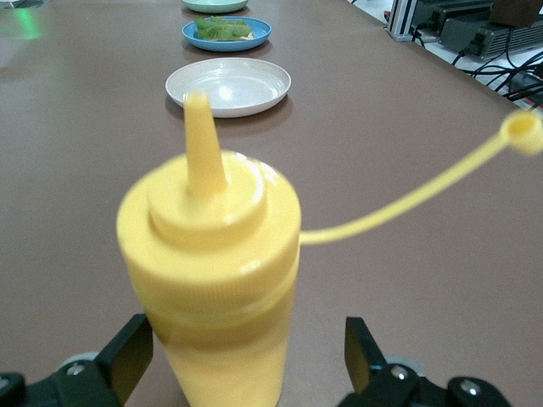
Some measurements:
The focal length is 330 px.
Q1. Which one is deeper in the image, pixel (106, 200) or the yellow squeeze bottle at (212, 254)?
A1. Pixel (106, 200) is farther.

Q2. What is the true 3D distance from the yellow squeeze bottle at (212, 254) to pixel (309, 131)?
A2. It comes to 38.6 centimeters.

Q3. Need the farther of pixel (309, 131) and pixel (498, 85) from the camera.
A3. Pixel (498, 85), I'd say.

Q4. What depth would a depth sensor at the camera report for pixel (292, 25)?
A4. Around 83.0 centimeters.

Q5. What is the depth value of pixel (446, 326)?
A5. Depth: 24.9 centimeters.

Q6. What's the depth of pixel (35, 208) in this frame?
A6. About 34.3 centimeters from the camera.

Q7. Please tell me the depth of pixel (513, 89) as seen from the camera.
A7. Looks like 57.2 centimeters.

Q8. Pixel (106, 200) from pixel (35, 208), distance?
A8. The distance is about 7.2 centimeters.

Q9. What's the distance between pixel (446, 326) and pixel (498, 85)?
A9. Somewhere around 53.3 centimeters.

